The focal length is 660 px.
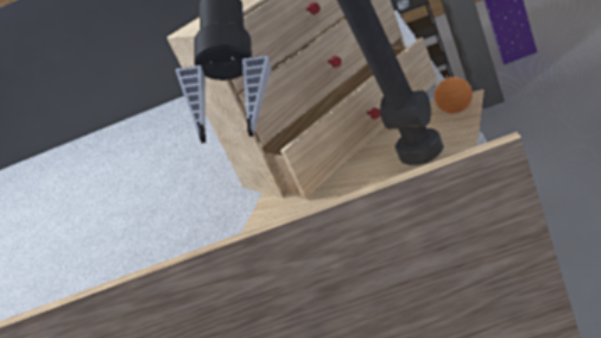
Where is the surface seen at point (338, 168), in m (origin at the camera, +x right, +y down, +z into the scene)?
(0.081, -0.004, 1.435)

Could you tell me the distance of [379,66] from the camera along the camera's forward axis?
123.5 cm

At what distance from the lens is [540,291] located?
1.17m

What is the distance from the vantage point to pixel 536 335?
1213mm

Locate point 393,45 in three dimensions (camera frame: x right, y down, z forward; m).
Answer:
(0.234, -0.311, 1.644)

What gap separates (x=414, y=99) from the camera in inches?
50.41

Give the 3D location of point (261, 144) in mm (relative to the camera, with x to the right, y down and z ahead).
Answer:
(-82, -53, 1384)

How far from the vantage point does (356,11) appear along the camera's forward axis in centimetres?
116.6

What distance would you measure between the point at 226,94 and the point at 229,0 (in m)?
0.41

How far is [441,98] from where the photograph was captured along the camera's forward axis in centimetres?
142.7

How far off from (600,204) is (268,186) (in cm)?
138.5

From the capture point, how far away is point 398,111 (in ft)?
4.26

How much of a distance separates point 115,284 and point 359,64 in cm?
73.7

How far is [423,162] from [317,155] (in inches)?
8.61

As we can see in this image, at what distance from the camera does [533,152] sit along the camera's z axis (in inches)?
106.37

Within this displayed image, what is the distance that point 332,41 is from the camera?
1.46 meters
